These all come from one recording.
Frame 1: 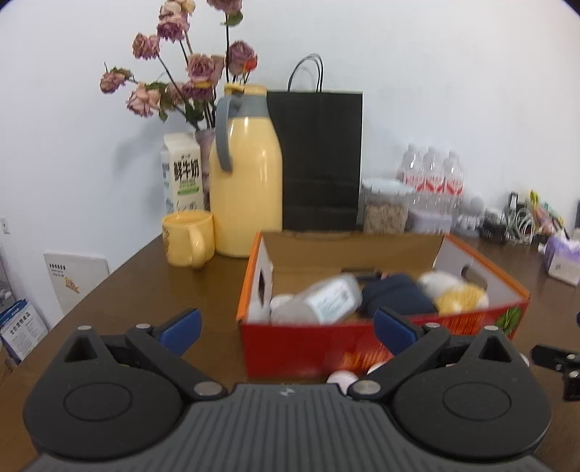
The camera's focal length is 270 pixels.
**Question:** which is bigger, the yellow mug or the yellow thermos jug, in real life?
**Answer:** The yellow thermos jug

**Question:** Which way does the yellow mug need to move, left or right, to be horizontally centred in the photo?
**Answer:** Right

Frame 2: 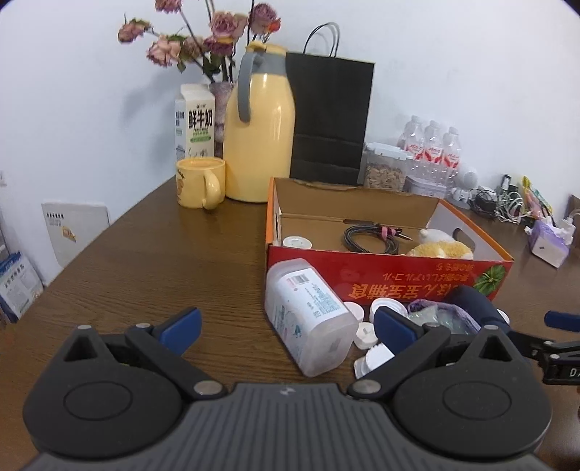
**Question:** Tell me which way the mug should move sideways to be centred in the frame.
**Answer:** Right

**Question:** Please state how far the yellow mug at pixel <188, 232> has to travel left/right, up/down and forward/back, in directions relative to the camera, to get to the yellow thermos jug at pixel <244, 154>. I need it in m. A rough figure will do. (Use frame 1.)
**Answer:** 0.09 m to the right / 0.13 m up / 0.01 m forward

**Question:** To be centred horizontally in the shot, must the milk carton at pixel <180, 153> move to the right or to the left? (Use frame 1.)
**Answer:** Right

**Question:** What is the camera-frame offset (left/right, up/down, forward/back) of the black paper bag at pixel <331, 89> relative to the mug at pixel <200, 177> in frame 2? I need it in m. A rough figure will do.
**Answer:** 0.25 m to the right / 0.24 m up / 0.10 m forward

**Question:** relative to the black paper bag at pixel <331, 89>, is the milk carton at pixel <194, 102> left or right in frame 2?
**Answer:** Left

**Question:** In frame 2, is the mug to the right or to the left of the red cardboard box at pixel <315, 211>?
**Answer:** Left

